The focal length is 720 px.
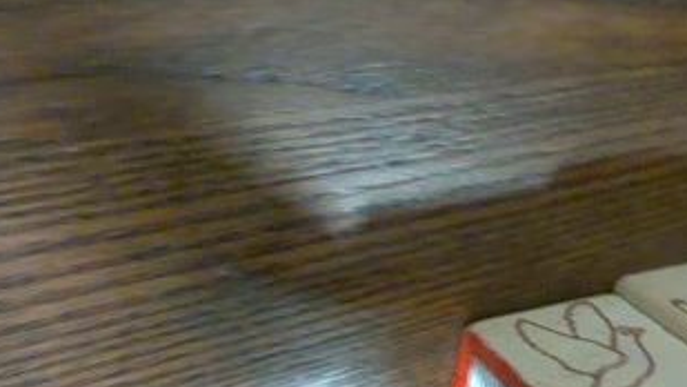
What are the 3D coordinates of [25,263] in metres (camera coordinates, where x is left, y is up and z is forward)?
(0.032, -0.007, 0.081)

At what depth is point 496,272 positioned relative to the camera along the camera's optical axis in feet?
0.355

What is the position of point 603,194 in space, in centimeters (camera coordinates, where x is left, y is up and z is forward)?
(-4.2, 0.0, 11.1)

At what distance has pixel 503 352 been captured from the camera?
102mm

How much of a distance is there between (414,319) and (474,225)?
0.63 inches

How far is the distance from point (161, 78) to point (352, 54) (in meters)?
0.021

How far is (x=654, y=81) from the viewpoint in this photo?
0.106 m

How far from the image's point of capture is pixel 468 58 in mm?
92

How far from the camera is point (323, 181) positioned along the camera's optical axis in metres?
0.091

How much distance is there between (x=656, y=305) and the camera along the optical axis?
0.113 meters

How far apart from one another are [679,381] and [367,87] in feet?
0.195

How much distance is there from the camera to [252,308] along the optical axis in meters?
0.094

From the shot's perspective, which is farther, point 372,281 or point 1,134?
point 372,281

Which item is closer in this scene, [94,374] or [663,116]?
[94,374]

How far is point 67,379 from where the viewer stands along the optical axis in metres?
0.088

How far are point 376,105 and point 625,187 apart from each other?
0.049 metres

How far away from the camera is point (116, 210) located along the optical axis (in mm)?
83

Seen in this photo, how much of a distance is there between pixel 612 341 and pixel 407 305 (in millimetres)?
32

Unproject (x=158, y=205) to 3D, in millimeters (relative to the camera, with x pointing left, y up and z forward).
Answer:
(19, -1, 84)

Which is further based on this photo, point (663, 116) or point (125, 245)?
point (663, 116)

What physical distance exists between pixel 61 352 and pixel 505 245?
0.059 m
